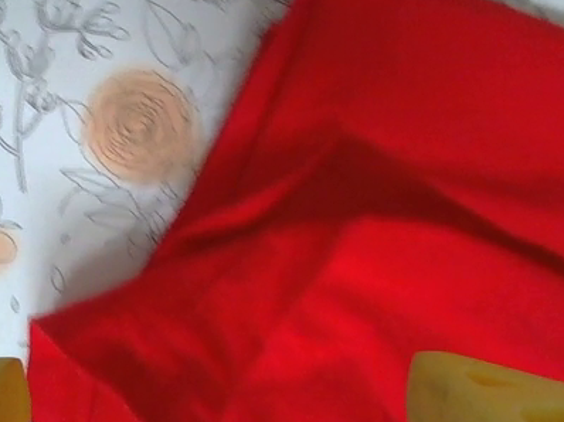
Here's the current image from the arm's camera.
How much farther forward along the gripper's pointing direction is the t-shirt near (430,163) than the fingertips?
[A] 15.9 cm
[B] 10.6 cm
B
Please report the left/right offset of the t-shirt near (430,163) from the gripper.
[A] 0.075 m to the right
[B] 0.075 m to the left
A
